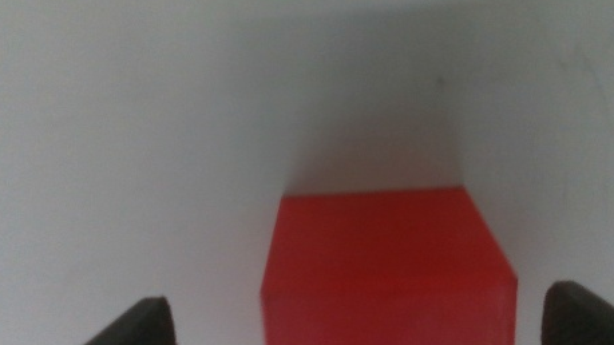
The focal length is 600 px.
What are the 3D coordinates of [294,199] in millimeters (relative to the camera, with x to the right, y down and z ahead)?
(-3, 8, 167)

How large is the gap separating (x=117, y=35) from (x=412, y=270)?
9.3 cm

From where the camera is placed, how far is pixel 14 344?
18.0 cm

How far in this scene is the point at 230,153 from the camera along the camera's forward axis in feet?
0.533

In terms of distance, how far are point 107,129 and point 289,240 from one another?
0.189ft

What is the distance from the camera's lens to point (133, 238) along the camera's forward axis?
170 mm

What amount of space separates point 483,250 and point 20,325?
0.432 feet

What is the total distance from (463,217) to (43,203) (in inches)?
4.37

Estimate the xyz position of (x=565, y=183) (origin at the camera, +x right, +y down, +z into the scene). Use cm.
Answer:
(7.0, 0.3, 16.1)

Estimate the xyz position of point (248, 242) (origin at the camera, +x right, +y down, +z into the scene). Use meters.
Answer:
(-0.016, 0.020, 0.170)

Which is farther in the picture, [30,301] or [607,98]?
[30,301]

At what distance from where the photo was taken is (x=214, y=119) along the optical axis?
16.0 centimetres

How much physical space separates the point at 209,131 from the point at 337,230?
0.044 m

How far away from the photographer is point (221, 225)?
0.169 metres

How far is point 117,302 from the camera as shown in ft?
0.578

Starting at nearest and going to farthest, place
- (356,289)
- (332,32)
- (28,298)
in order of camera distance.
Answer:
1. (356,289)
2. (332,32)
3. (28,298)

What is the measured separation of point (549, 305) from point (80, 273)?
0.125m

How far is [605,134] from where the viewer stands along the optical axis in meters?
0.156

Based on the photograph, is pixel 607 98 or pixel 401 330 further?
pixel 607 98

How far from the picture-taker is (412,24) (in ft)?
0.499

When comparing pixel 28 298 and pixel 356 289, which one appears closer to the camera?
pixel 356 289

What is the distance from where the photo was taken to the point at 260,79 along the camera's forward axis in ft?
0.514

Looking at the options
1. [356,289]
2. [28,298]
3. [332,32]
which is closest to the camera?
[356,289]
